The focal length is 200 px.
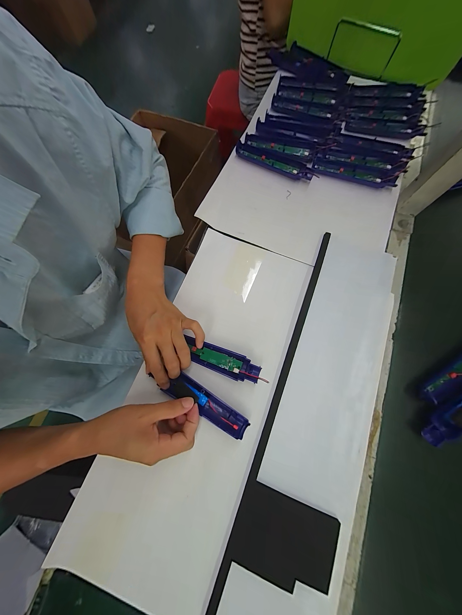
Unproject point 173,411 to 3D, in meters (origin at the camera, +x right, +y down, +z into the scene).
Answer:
(-0.075, 0.137, 0.259)

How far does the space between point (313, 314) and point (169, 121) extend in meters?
1.00

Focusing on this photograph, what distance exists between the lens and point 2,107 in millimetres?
155

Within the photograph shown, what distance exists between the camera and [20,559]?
0.69 m

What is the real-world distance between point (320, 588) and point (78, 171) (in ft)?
1.93

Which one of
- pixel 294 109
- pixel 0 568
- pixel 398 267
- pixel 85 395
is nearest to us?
pixel 398 267

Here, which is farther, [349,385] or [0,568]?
[0,568]

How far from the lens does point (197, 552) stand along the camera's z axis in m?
0.28

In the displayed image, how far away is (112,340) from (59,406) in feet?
0.70

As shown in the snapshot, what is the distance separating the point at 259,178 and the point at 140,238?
294mm

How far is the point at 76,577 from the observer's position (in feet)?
0.85

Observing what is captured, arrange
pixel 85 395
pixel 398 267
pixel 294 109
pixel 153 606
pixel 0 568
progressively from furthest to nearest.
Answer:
1. pixel 0 568
2. pixel 294 109
3. pixel 85 395
4. pixel 398 267
5. pixel 153 606

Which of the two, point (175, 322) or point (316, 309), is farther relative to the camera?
point (316, 309)

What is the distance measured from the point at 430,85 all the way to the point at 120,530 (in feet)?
3.67

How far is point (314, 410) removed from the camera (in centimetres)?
32.3

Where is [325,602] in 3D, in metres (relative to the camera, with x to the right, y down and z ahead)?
(0.117, 0.364, 0.242)

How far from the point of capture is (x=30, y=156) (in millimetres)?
179

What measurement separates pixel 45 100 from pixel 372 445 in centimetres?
56.5

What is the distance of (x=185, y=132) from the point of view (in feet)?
2.74

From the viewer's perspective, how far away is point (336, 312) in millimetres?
372

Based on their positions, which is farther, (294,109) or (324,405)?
(294,109)

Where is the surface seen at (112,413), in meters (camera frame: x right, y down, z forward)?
(-0.146, 0.131, 0.242)

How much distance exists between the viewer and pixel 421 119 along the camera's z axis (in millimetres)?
460
